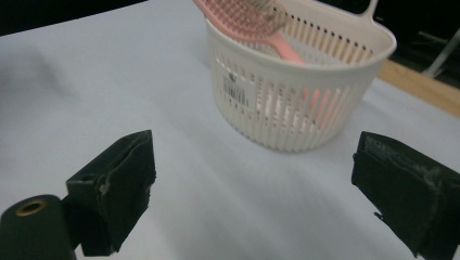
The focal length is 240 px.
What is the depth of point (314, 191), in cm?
20.4
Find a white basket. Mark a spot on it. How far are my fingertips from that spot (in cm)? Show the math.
Where the fingertips would meet: pixel (248, 143), depth ≈ 11.2 cm
White basket: pixel (288, 102), depth ≈ 17.8 cm
Ahead = object depth - fingertip depth = 17.8 - 11.2 = 6.6 cm
Right of the fingertips ≈ 3.5 cm
Down from the fingertips ≈ -2.7 cm
Total distance = sqrt(ahead^2 + right^2 + down^2) = sqrt(6.6^2 + 3.5^2 + (-2.7)^2) = 7.9 cm
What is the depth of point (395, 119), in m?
0.263
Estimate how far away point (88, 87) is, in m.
0.290
